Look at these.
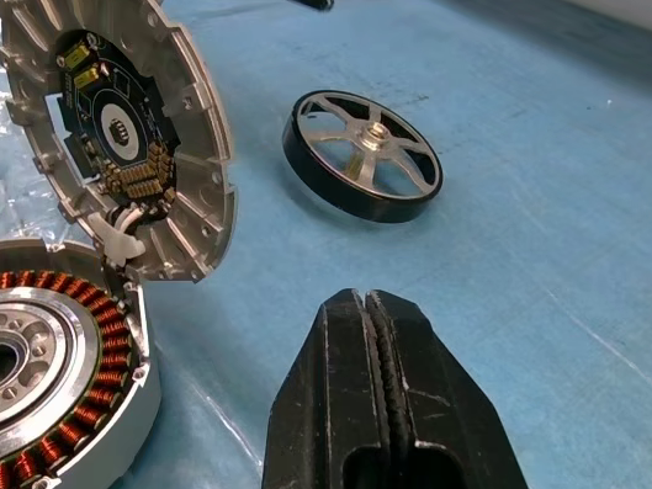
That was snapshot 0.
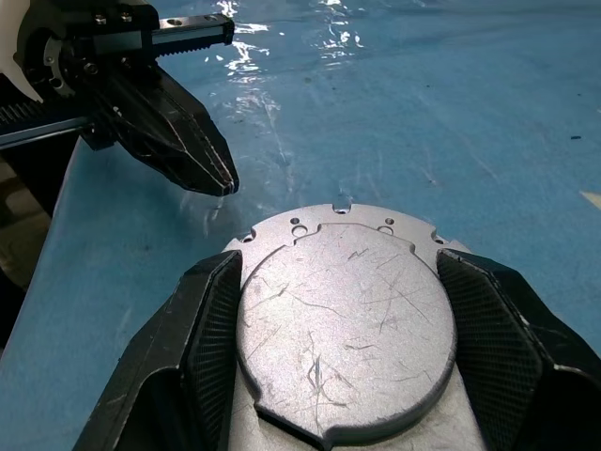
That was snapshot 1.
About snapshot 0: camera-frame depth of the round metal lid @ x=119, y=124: 4.9 inches.
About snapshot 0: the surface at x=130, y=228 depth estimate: 5.4 inches.
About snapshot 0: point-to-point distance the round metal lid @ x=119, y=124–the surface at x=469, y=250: 6.7 inches.
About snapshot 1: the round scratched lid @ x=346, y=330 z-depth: 3.2 inches.
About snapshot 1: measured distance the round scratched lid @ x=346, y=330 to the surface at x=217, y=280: 1.2 inches.
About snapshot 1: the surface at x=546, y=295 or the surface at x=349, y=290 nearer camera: The surface at x=349, y=290.
